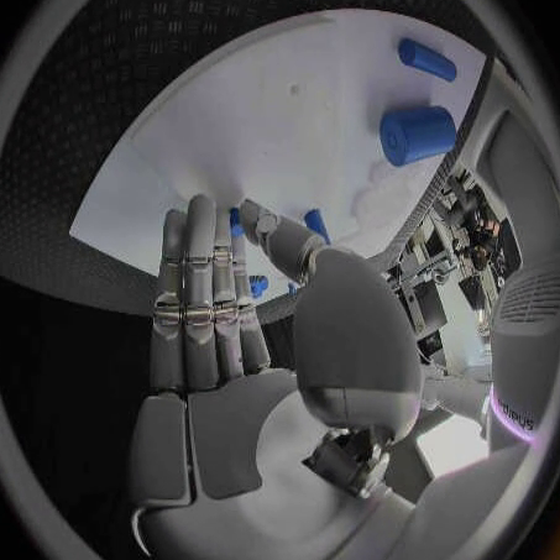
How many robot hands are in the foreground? There is one robot hand in the foreground.
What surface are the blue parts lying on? A plain white tabletop
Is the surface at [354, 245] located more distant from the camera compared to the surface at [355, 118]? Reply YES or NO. YES
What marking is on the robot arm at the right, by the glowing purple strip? Small dark brand lettering
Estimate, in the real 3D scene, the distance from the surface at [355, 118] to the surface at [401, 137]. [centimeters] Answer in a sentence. I'd say 3.3 centimeters.
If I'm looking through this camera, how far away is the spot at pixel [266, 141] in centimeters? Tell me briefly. Looks like 8.6 centimeters.
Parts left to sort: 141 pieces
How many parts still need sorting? There are 141 pieces left to sort.
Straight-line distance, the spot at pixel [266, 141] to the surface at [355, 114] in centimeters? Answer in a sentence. They're about 6.2 centimeters apart.
